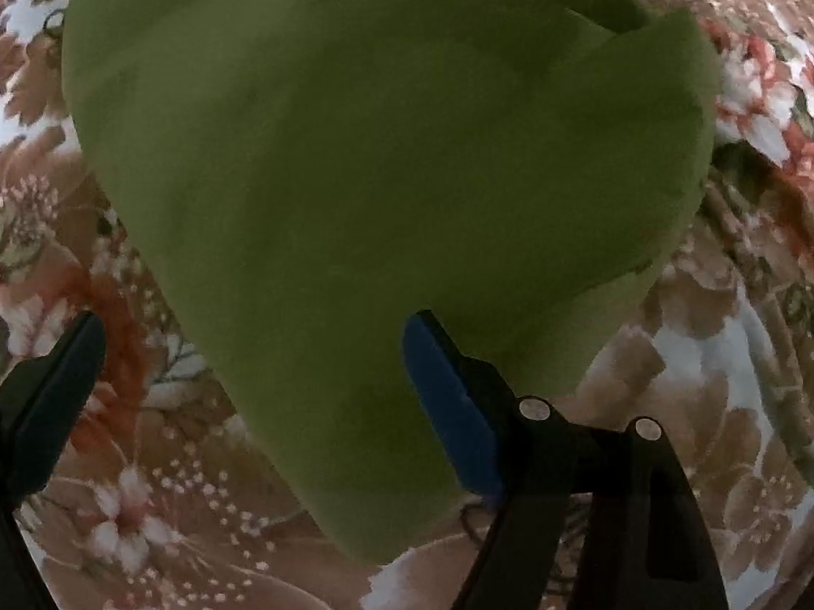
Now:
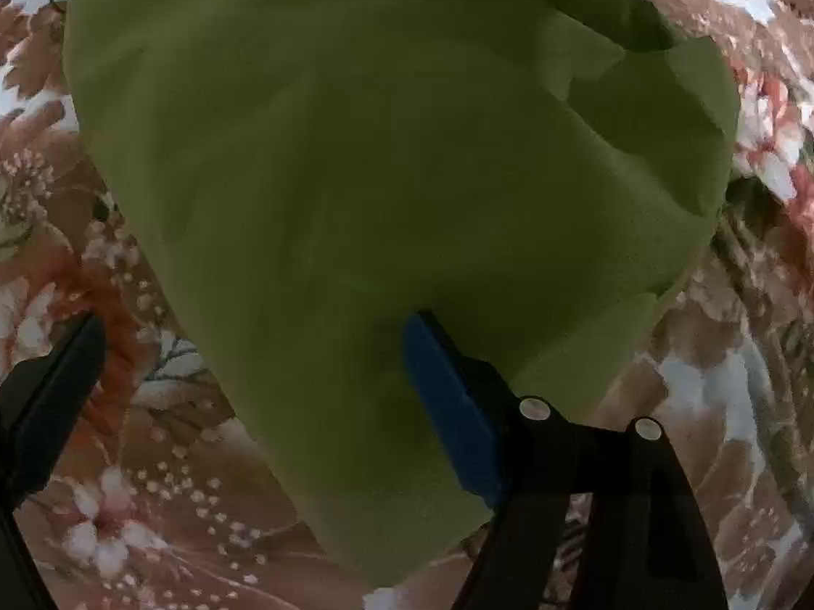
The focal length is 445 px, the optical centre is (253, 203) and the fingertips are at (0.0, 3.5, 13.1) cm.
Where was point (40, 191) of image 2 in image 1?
[47, 213]
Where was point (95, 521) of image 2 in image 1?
[116, 520]
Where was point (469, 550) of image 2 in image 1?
[469, 530]
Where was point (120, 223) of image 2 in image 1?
[124, 237]
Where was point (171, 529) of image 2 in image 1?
[186, 522]
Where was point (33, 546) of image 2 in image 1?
[59, 548]
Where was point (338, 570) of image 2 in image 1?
[341, 553]
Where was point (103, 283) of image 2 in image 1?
[111, 294]
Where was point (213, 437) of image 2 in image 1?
[219, 433]
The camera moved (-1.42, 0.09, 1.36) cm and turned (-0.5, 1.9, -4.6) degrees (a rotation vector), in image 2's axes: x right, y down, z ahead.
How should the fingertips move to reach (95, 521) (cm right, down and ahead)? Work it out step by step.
Same point in image 1: (116, 520)
Lens distortion: noticeable, but triangulation still works here
Corrected for the turn = (116, 520) rotated by (0.5, -1.9, 4.6) degrees = (75, 505)
Disparity in x = 75 - 95 = -20 px
Pixels from centre = 75 - 253 = -178 px
Depth = (focal length * move right - pixels from centre * move ahead) / disparity = (445 * (-1.42) - (-178) * 1.36) / (-20) = (-631.9 - (-242.08)) / (-20) = -389.82 / (-20) = 19.5 cm
Right of the camera: about -9.1 cm
Down from the camera: about 18.3 cm
Offset = (right, down, depth) - fingertips = (-9.1, 18.3, 19.5) - (0.0, 3.5, 13.1) = (-9.1, 14.8, 6.4) cm
If I closed now, would that point be between the fingertips? no
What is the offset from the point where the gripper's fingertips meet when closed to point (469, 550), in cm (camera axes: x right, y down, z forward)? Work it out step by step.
Same point in image 1: (469, 530)
Lens distortion: too large to triangulate
Depth: about 13.2 cm
Right of the camera: about 9.4 cm
Down from the camera: about 15.1 cm
Offset = (right, down, depth) - fingertips = (9.4, 15.1, 13.2) - (0.0, 3.5, 13.1) = (9.4, 11.6, 0.1) cm
If I closed now, would that point be between the fingertips? no
